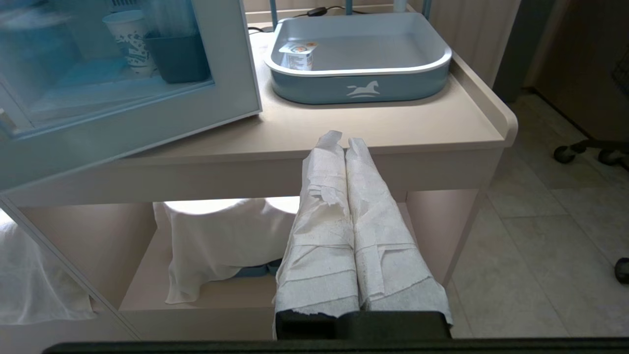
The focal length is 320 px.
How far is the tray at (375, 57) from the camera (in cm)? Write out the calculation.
Physical span: about 33.0 cm
Opposite edges: (267, 64), (452, 53)
Span in the image = sqrt((452 - 267)^2 + (64 - 53)^2) = 185 px
Depth = focal length * physical span / span in the image = 320 * 33.0 / 185 = 57.1 cm
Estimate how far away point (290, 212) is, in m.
0.694
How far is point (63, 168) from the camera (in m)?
0.457
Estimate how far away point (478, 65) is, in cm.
108.6
